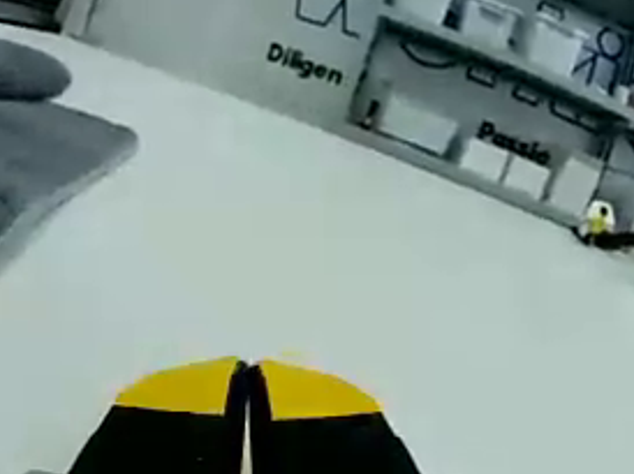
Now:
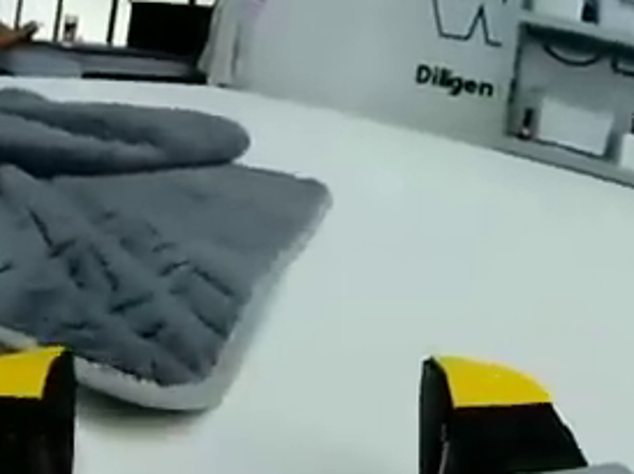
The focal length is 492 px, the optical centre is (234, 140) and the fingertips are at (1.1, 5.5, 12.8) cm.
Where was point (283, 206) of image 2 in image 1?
[87, 145]
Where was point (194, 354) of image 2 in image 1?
out of view
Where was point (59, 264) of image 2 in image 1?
out of view
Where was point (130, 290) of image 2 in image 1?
out of view
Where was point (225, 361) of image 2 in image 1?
out of view
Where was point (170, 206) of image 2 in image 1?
out of view
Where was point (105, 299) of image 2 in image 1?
out of view
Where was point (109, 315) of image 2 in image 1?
out of view
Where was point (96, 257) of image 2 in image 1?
out of view
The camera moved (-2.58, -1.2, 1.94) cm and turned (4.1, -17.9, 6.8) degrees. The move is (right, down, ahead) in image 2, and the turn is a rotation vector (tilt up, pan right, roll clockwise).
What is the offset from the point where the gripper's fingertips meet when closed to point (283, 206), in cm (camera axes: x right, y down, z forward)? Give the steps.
Match in image 1: (87, 145)
Lens distortion: too large to triangulate
Depth by eye ≈ 31.9 cm
Right of the camera = (x - centre x) × depth / focal length = (283 - 234) × 31.9 / 492 = 3.2 cm
Down from the camera = (y - centre y) × depth / focal length = (206 - 140) × 31.9 / 492 = 4.3 cm
Offset = (right, down, depth) - fingertips = (3.2, 4.3, 31.9) - (1.1, 5.5, 12.8) = (2.1, -1.2, 19.1) cm
Between the fingers? no
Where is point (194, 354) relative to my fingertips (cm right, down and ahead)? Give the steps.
Match in image 1: out of view, so can't triangulate
Depth by eye ≈ 14.4 cm
Right of the camera ≈ -1.3 cm
Down from the camera ≈ 6.8 cm
Offset = (right, down, depth) - fingertips = (-1.3, 6.8, 14.4) - (1.1, 5.5, 12.8) = (-2.4, 1.3, 1.6) cm
Between the fingers? no
